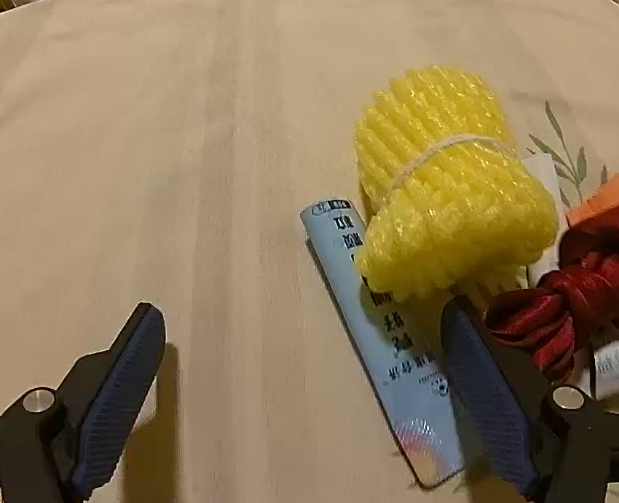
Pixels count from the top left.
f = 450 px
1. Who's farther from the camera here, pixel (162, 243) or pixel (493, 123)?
My answer is pixel (162, 243).
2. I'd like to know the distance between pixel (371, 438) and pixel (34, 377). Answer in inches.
The distance is about 3.9 inches.
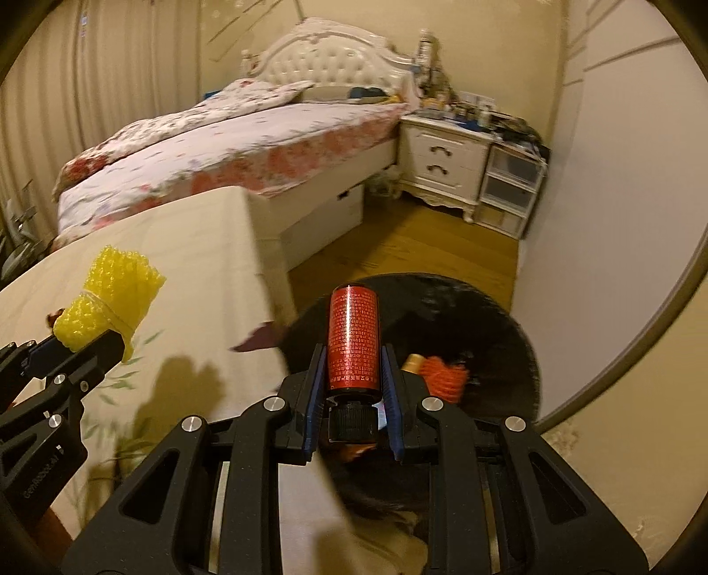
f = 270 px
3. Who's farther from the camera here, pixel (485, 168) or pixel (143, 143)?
My answer is pixel (485, 168).
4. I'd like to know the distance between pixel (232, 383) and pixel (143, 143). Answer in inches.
The distance is about 52.6 inches.
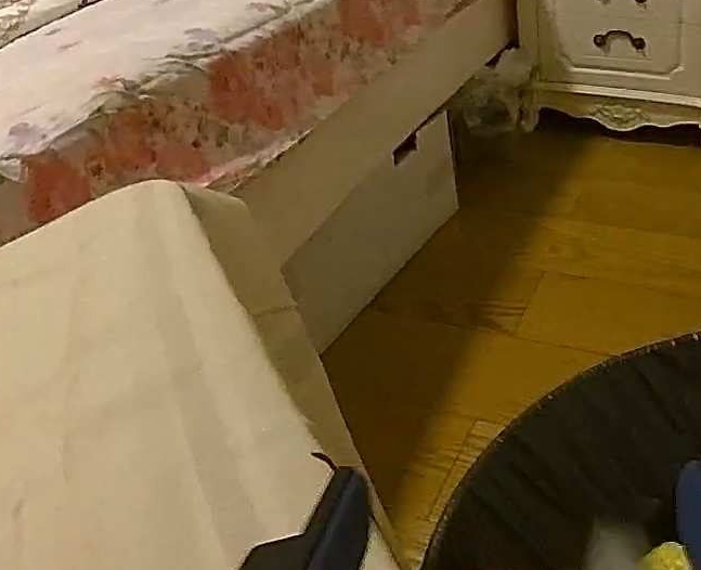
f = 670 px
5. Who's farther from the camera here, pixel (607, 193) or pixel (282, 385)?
My answer is pixel (607, 193).
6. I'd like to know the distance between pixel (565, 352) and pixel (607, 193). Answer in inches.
The distance is about 19.7 inches.
